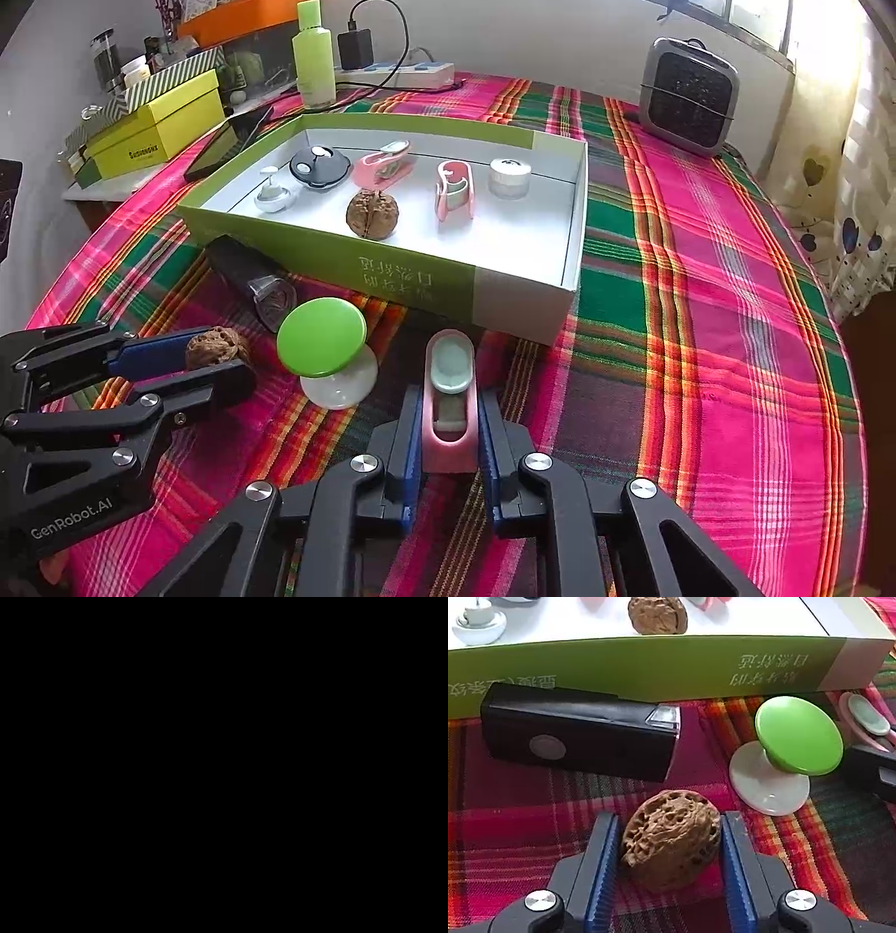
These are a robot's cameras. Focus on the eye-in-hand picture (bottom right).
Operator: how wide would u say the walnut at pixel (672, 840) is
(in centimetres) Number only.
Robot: 3.5
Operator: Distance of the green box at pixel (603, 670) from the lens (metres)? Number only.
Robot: 0.143
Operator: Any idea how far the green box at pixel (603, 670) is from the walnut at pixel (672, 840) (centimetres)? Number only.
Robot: 6.5
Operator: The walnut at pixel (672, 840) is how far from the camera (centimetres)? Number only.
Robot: 11.5
